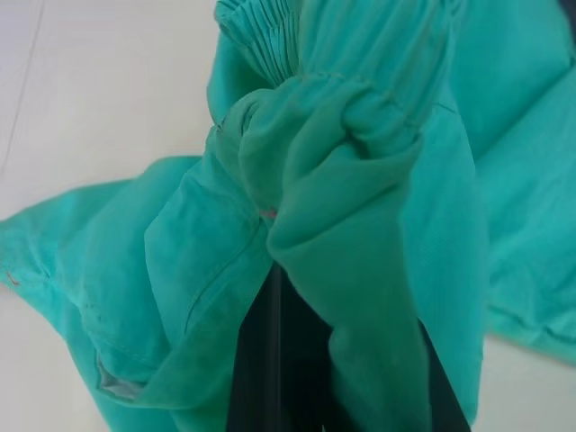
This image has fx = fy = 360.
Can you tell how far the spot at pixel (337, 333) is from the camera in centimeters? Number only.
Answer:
6.2
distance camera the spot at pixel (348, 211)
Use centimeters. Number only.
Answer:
6.1
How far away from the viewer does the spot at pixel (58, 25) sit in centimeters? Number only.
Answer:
30.1
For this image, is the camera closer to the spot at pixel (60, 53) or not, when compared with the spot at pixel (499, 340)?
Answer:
no
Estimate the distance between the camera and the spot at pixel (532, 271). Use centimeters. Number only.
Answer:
15.0
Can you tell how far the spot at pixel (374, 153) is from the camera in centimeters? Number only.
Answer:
6.3
